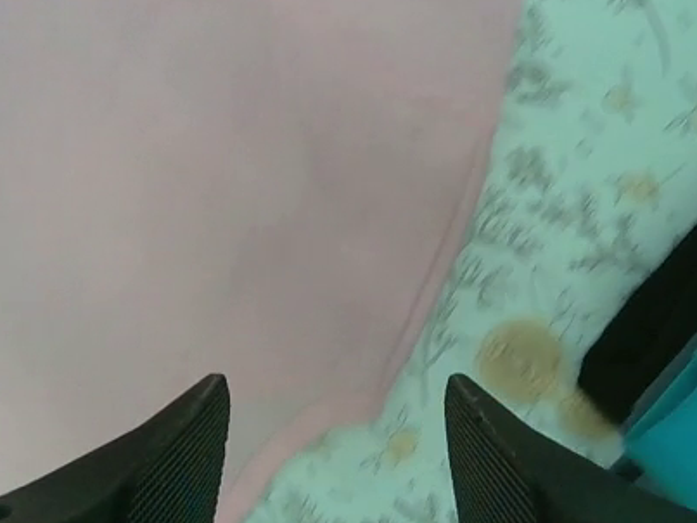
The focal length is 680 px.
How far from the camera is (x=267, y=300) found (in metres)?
0.311

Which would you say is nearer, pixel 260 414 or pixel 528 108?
pixel 528 108

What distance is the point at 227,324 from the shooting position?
313 mm

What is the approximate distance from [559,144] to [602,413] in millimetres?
121

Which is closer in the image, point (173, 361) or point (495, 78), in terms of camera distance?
point (495, 78)

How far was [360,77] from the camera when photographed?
297 mm

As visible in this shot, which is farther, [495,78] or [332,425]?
[332,425]

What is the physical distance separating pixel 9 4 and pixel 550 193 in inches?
9.88

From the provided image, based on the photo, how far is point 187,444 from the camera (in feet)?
0.362

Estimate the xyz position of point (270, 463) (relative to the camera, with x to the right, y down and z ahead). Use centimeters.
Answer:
(-3.7, 9.7, 32.1)

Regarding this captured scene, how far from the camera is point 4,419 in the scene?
1.066ft

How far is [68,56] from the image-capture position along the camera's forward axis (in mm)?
302

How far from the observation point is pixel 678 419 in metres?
0.215

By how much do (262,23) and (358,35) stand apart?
4.2 centimetres

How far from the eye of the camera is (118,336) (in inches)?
12.47

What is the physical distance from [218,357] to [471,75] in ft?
0.555

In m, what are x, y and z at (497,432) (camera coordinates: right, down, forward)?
(0.024, 0.027, 0.107)

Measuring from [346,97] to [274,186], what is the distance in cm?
5.0

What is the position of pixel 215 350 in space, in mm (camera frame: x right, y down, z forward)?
(-62, 42, 315)

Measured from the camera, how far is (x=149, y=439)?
4.03 inches

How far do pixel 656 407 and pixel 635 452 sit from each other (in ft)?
0.057
